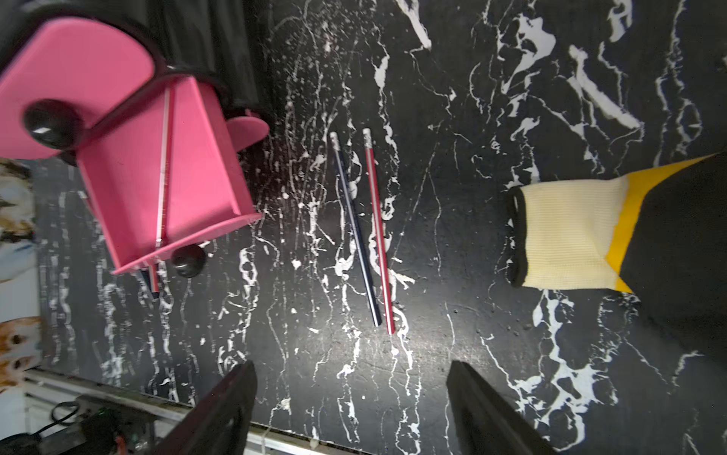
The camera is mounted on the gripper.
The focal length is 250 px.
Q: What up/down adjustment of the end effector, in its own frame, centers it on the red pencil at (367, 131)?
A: Up: 5.7cm.
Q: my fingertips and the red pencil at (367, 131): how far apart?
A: Roughly 21.1cm.
